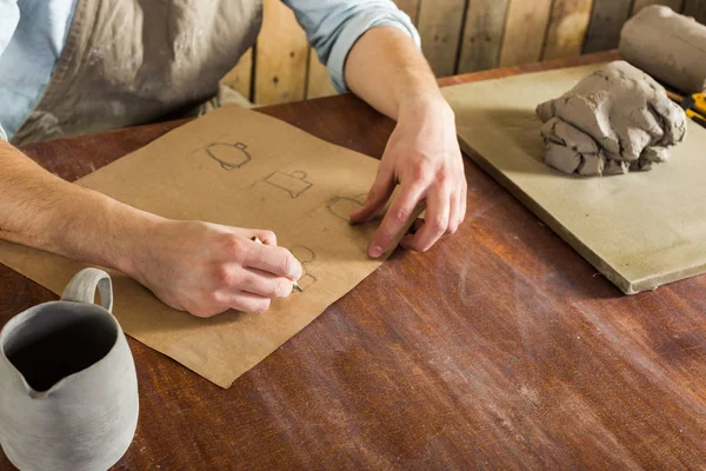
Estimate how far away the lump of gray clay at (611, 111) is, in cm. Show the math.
Edges: (537, 116), (686, 117)
Actual size ≈ 23.8 cm
Size in the image = √((686 - 537)² + (117 - 116)²) = 149 px
Focal length ≈ 720 px
Depth = focal length × actual size / size in the image = 720 × 23.8 / 149 = 115.0 cm
